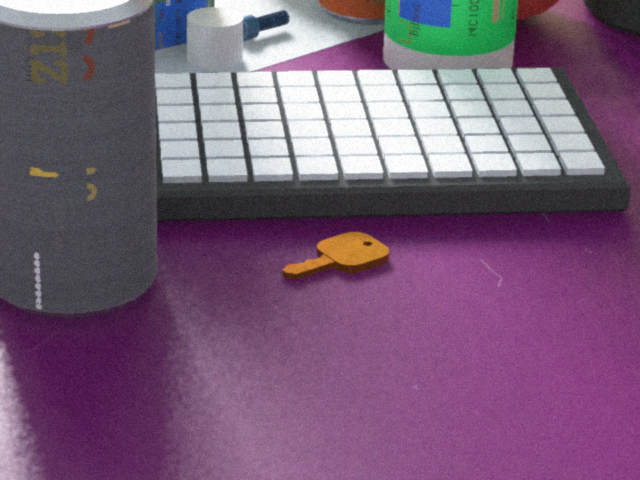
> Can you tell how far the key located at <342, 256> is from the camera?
The key located at <342, 256> sits about 0.773 meters away.
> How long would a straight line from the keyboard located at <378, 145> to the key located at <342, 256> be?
Around 0.086 meters.
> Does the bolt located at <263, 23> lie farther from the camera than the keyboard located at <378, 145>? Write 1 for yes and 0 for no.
1
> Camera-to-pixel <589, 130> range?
That's 0.864 meters.
